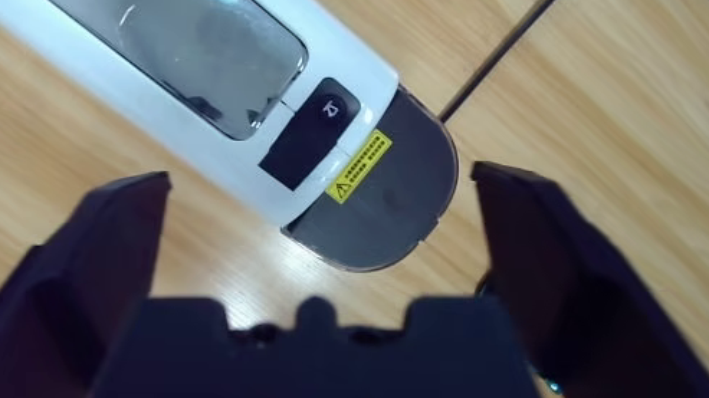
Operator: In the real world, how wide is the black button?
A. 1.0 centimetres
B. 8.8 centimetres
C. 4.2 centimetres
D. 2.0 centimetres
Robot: D
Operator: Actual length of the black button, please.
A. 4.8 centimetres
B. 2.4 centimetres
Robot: A
